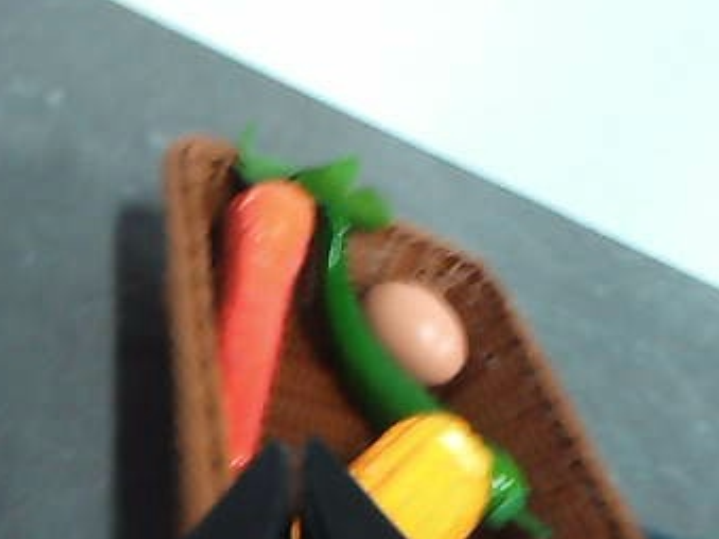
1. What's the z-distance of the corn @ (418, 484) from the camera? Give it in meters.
0.338 m.
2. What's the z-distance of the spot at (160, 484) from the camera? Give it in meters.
0.355 m.
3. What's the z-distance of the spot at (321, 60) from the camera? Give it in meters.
0.783 m.
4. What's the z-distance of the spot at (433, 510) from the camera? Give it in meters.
0.334 m.
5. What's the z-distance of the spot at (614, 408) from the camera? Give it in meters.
0.638 m.
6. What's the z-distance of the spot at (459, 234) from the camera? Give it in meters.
0.735 m.
